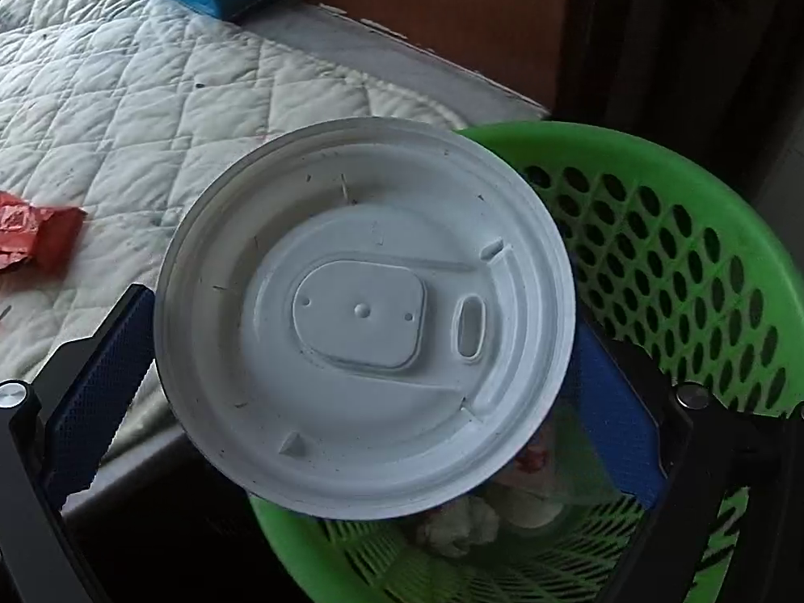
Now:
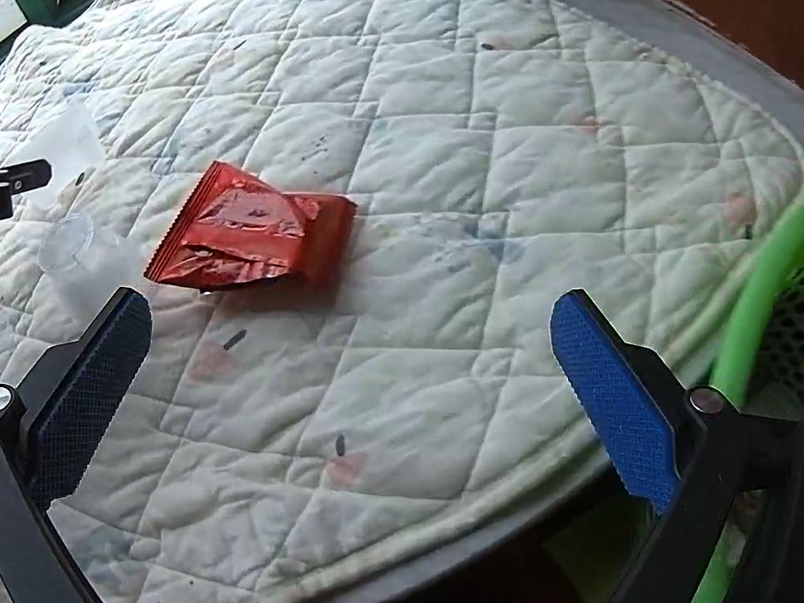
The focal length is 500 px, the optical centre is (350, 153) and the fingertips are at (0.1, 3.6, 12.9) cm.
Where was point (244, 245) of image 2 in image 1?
[6, 243]
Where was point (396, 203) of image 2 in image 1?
[111, 208]
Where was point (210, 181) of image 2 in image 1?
out of view
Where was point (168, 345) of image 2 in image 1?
out of view
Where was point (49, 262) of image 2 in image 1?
out of view
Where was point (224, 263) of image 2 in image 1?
out of view
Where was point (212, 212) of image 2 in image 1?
out of view
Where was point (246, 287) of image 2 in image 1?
[7, 272]
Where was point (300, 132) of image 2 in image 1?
[59, 166]
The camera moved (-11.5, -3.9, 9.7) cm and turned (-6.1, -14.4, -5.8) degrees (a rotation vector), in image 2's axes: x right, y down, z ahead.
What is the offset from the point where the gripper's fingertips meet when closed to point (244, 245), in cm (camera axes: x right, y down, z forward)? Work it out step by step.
In image 1: (6, 243)
Lens distortion: too large to triangulate
Depth ≈ 25.0 cm
Right of the camera ≈ -5.4 cm
Down from the camera ≈ 4.8 cm
Offset = (right, down, depth) - fingertips = (-5.4, 4.8, 25.0) - (0.1, 3.6, 12.9) = (-5.5, 1.2, 12.1) cm
If I closed now, would that point be between the fingertips? no
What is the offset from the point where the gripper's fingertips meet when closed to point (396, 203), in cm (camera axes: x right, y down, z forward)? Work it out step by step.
In image 1: (111, 208)
Lens distortion: too large to triangulate
Depth ≈ 27.7 cm
Right of the camera = (x - centre x) × depth / focal length = (396 - 350) × 27.7 / 500 = 2.5 cm
Down from the camera = (y - centre y) × depth / focal length = (203 - 153) × 27.7 / 500 = 2.8 cm
Offset = (right, down, depth) - fingertips = (2.5, 2.8, 27.7) - (0.1, 3.6, 12.9) = (2.4, -0.8, 14.8) cm
If I closed now, would that point be between the fingertips? no
